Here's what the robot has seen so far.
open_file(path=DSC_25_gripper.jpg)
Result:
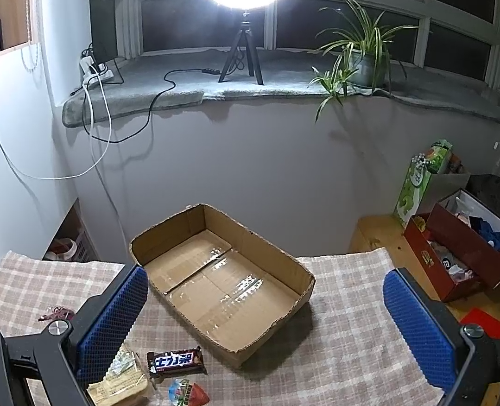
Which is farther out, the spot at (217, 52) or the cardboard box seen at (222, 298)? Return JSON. {"value": "spot at (217, 52)"}
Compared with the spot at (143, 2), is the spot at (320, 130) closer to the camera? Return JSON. {"value": true}
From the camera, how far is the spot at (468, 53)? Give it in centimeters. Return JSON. {"value_cm": 125.5}
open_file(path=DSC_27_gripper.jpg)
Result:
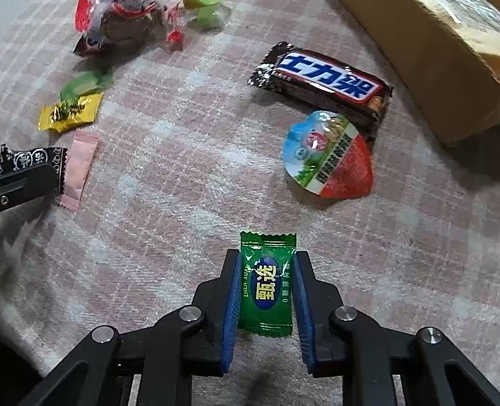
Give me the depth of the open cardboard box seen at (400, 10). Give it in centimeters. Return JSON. {"value_cm": 10.9}
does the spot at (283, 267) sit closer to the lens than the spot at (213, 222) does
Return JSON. {"value": true}
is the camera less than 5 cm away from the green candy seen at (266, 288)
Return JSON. {"value": false}
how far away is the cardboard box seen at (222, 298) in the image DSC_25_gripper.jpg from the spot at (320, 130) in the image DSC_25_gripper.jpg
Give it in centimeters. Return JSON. {"value_cm": 53.3}
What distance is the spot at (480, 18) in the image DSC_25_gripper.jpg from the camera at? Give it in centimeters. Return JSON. {"value_cm": 106.9}
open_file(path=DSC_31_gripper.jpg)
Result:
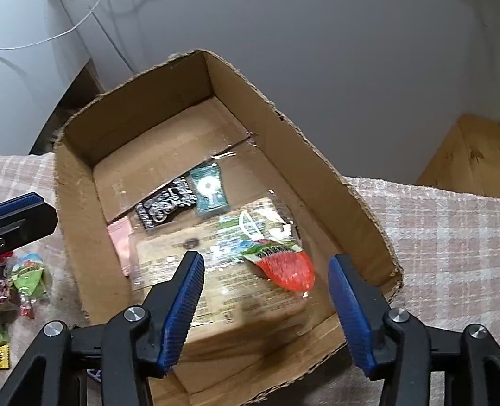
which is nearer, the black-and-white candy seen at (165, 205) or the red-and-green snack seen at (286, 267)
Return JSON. {"value": "red-and-green snack"}
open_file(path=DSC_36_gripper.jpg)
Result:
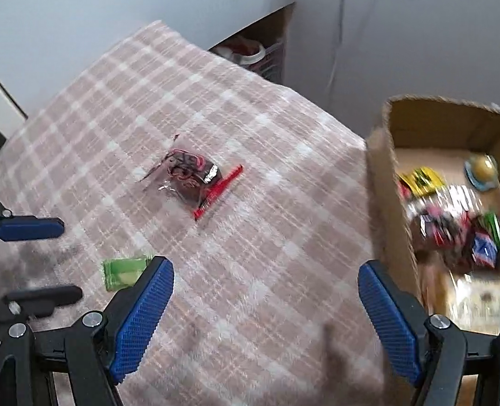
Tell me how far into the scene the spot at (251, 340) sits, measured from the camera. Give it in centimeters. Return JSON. {"value_cm": 18.6}
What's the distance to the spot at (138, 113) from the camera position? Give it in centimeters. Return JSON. {"value_cm": 27.1}
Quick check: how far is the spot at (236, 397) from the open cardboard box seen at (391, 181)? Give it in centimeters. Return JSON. {"value_cm": 18.3}
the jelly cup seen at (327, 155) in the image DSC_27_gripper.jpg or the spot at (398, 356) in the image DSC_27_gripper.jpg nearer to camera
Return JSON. {"value": "spot at (398, 356) in the image DSC_27_gripper.jpg"}
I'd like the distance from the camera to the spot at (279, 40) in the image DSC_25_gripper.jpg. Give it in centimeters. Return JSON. {"value_cm": 127.9}
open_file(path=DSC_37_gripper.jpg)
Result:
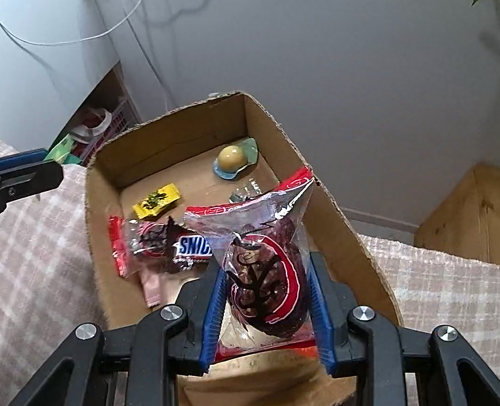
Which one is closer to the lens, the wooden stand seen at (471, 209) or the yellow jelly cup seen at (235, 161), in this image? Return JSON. {"value": "yellow jelly cup"}
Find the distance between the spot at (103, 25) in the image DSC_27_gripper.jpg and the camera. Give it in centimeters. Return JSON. {"value_cm": 14.3}
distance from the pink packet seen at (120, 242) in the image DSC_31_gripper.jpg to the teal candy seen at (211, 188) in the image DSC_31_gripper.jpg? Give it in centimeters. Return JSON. {"value_cm": 9.1}
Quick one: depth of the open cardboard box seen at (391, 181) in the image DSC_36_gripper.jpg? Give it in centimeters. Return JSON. {"value_cm": 16.8}
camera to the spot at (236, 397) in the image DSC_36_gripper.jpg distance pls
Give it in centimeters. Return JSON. {"value_cm": 16.8}
